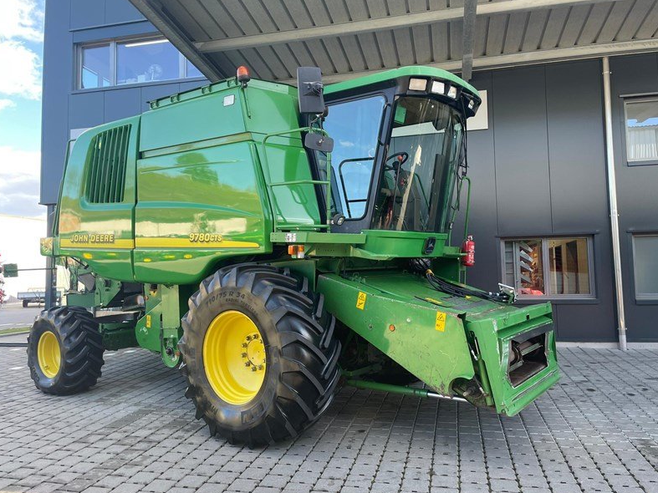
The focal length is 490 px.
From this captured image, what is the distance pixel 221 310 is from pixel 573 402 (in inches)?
142

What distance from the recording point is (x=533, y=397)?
3843 millimetres

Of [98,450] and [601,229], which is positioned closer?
[98,450]

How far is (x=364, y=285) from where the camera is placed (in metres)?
4.23

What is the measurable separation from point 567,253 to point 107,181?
6862 millimetres

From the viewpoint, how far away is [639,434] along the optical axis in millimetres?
3961

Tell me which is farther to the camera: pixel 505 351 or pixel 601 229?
pixel 601 229

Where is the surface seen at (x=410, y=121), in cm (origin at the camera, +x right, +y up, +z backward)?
(73, 113, -442)

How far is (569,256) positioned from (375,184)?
504cm

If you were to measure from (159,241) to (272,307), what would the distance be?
1.81m

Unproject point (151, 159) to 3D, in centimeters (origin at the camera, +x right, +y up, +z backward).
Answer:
(-185, 91, -510)

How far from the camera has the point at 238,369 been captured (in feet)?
14.0

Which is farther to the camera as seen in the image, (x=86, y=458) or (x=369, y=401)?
(x=369, y=401)

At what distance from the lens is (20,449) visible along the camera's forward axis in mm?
3884

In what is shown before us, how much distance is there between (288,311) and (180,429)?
163 cm

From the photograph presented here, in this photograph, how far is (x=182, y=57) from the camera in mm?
10865

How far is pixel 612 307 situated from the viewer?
7574 millimetres

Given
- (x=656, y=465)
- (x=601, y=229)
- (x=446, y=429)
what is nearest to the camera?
(x=656, y=465)

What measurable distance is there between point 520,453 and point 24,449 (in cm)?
385

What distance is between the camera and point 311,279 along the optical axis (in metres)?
4.29

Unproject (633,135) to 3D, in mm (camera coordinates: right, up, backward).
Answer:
(4866, 1771, -7829)

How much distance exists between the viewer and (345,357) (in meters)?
4.74

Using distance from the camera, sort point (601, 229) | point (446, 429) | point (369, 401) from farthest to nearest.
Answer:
point (601, 229) > point (369, 401) > point (446, 429)
